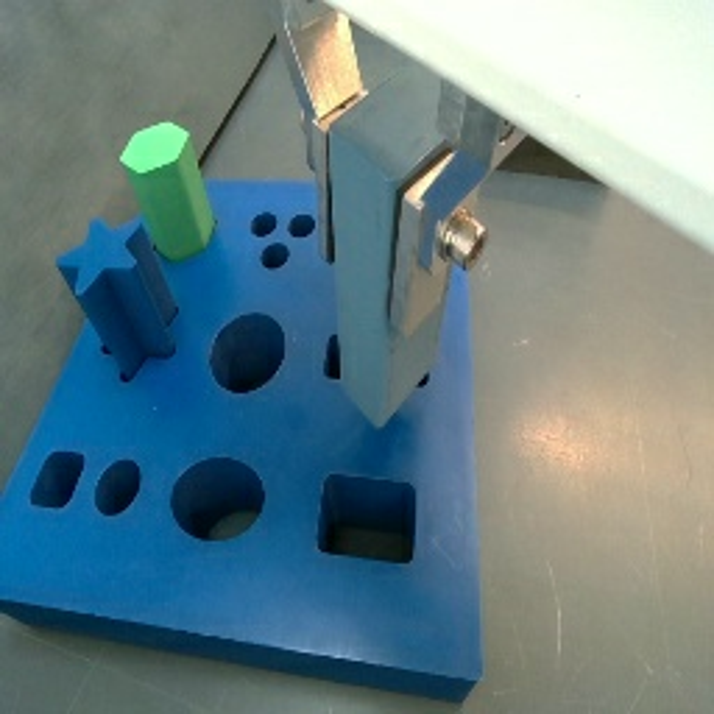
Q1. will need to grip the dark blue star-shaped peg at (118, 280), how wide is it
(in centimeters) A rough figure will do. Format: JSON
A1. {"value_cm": 4}

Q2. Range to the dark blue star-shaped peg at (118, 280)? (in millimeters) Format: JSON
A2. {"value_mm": 216}

